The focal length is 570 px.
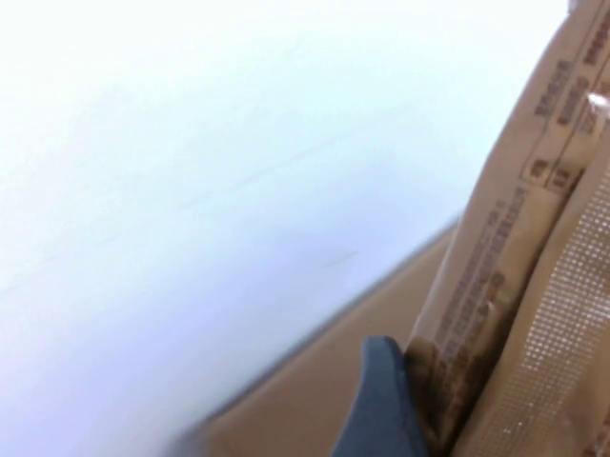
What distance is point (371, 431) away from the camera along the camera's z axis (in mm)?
77

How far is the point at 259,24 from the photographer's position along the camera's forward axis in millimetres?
201

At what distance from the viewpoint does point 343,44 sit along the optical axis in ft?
0.751

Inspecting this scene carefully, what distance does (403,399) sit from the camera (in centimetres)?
8.4

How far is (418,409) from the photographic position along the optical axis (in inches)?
3.44

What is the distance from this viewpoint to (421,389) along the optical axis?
3.52 inches

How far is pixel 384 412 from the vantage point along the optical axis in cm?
8.2
